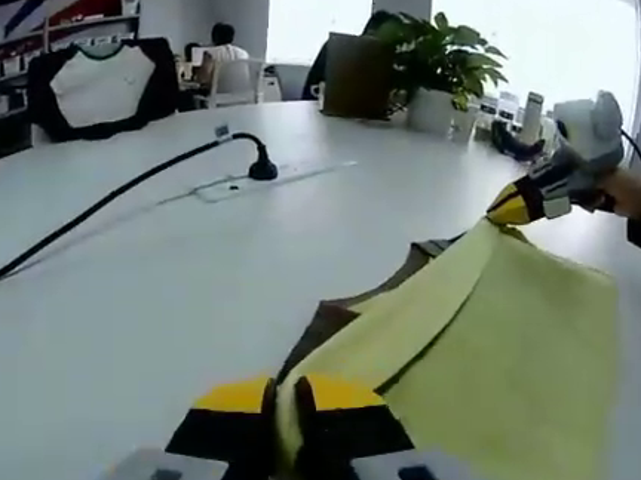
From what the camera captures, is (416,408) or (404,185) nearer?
(416,408)

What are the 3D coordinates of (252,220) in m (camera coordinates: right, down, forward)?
(-0.063, -0.019, 0.289)

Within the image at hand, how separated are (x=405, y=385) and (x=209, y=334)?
4.43 inches

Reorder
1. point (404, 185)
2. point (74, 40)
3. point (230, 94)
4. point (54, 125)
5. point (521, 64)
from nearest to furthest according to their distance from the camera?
point (404, 185), point (54, 125), point (521, 64), point (230, 94), point (74, 40)

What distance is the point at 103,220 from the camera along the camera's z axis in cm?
26.0

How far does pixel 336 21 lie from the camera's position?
2.775 meters

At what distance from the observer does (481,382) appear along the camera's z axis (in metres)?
0.139

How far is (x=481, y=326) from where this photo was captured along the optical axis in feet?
0.595

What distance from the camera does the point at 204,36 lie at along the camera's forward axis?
159.64 inches

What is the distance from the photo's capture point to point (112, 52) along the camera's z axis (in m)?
0.640

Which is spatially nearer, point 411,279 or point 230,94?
point 411,279

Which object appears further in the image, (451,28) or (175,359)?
(451,28)

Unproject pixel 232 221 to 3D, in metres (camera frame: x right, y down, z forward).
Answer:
(-0.082, -0.017, 0.283)

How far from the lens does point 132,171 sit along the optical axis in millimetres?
378

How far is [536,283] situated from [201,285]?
0.276m

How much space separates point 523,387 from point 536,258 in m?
0.166

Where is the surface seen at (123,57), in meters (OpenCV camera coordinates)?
(-0.565, -0.546, 0.665)

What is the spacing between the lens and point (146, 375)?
0.444 ft

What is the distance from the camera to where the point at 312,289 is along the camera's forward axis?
214 millimetres

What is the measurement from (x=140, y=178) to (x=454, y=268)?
29.3 cm

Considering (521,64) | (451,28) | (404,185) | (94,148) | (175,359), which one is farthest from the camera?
(521,64)

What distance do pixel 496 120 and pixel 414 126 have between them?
267 millimetres

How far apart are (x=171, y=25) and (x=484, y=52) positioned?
4.867 m
